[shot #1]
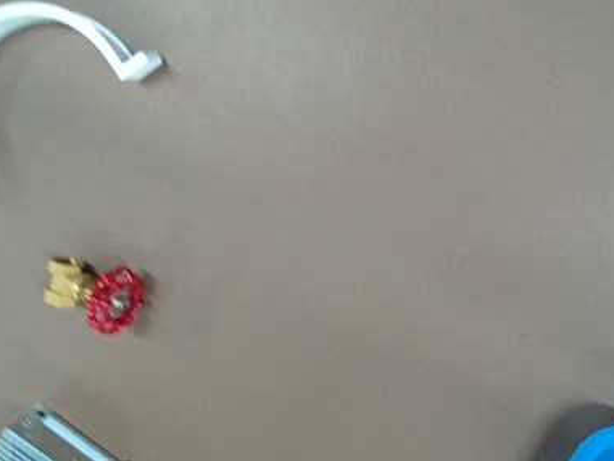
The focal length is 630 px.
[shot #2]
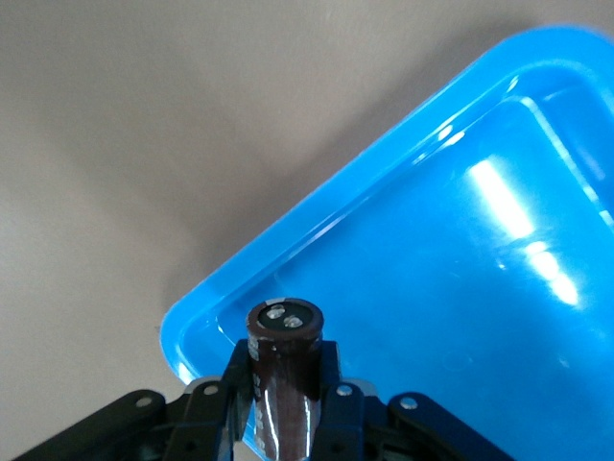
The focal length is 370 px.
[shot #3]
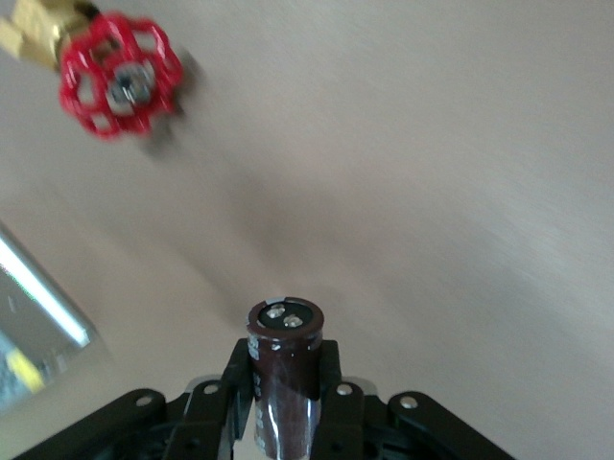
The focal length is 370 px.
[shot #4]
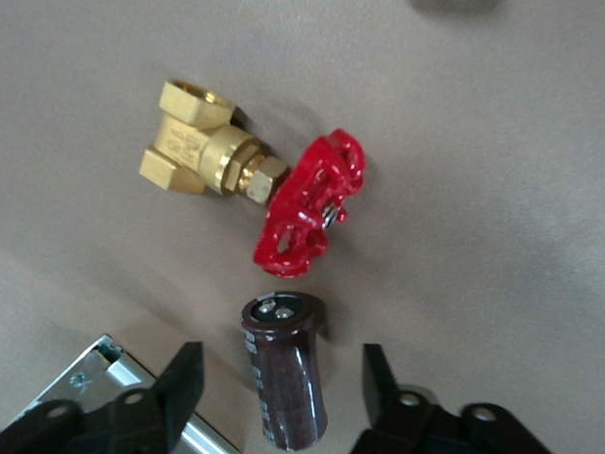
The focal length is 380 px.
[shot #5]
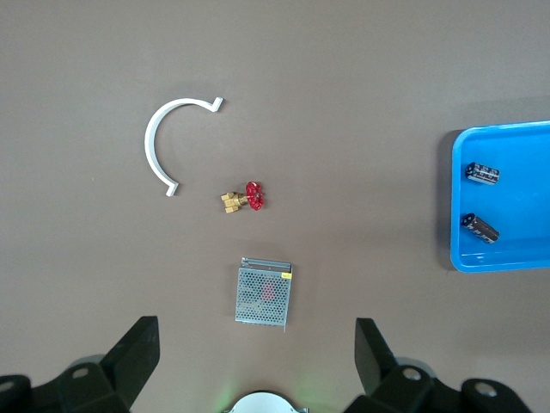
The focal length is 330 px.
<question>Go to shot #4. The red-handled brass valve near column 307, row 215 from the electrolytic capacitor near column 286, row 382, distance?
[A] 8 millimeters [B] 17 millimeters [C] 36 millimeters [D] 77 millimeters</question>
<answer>[D]</answer>
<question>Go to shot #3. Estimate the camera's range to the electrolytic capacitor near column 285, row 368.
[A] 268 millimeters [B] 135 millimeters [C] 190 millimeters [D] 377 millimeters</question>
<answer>[B]</answer>
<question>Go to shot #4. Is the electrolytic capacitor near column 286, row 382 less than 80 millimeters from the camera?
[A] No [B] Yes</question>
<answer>[A]</answer>
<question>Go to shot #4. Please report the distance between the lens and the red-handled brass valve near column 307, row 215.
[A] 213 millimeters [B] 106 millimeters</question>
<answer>[B]</answer>
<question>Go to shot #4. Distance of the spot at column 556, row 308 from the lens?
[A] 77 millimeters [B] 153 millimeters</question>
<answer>[B]</answer>
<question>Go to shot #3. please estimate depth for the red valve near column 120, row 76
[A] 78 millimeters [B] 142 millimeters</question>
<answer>[B]</answer>
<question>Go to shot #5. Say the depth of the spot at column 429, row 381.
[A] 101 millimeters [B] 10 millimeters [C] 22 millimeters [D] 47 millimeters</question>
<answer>[A]</answer>
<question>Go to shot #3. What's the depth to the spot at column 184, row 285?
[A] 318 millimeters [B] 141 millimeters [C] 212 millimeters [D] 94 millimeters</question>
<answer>[C]</answer>
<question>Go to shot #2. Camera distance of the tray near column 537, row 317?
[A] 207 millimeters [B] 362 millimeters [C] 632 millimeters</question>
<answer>[A]</answer>
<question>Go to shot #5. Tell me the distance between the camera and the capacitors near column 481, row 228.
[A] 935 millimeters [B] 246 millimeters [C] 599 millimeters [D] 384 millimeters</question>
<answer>[C]</answer>
